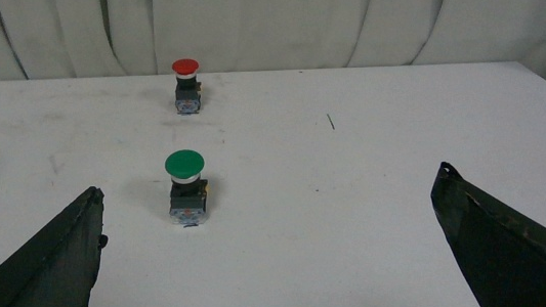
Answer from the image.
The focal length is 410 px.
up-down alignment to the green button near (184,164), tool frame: 183 mm down
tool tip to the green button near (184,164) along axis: 232 mm
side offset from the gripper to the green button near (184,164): 44 mm to the left
